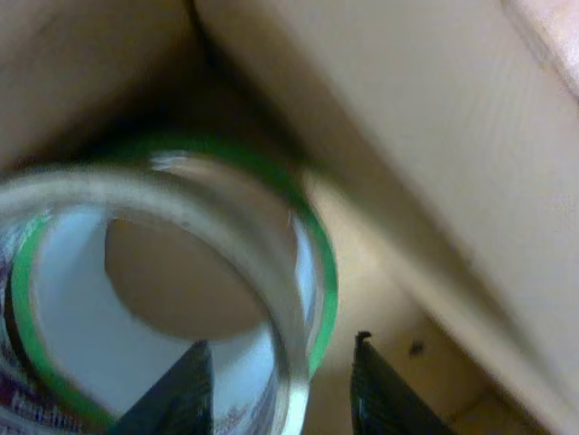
The real-world distance between pixel (328, 401) and pixel (139, 50) is approximately 6.5 in.
Pixel (36, 58) sits 5.5 in from the camera.
Pixel (496, 405) sits 7.2 in from the camera.
